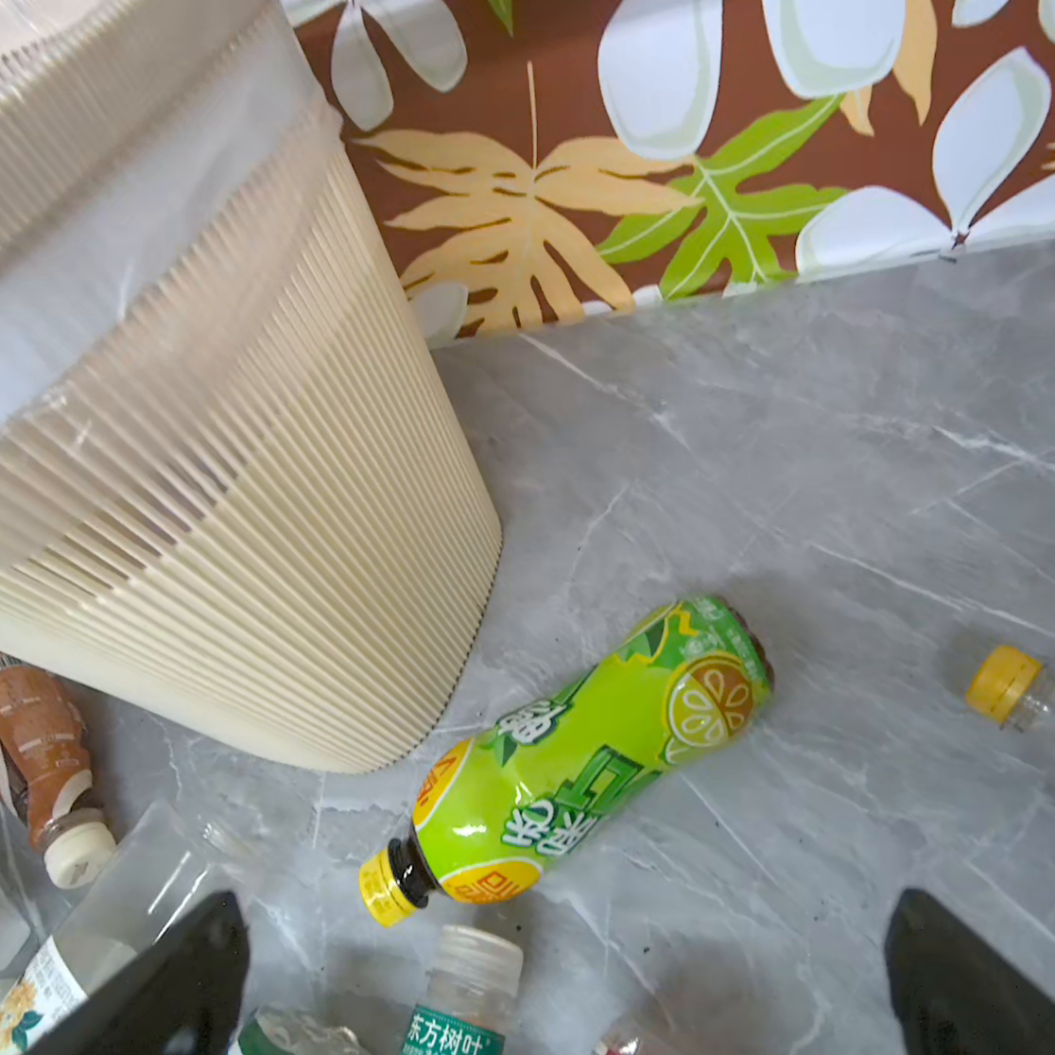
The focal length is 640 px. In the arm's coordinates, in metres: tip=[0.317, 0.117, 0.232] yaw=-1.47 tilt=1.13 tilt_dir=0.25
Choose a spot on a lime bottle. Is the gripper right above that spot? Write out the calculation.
Lime bottle: at (588, 768)
Spot straight below the gripper: (713, 1023)
Offset right in the image ~ -0.036 m
Offset up in the image ~ 0.083 m
Image right, in the arm's axes = (cos(yaw), sin(yaw)) = (cos(-1.47), sin(-1.47)) = (0.101, -0.995)
Image up, in the arm's axes = (-sin(yaw), cos(yaw)) = (0.995, 0.101)
Move = offset right * image right + offset up * image up = -0.036 * (0.101, -0.995) + 0.083 * (0.995, 0.101) = (0.079, 0.044) m
New position = tip + move = (0.317, 0.117) + (0.079, 0.044) = (0.396, 0.161) m
Length of the move = sqrt(0.079**2 + 0.044**2) = 0.090 m
Lined up (within 0.02 m)? 0.090 >= 0.02, so no
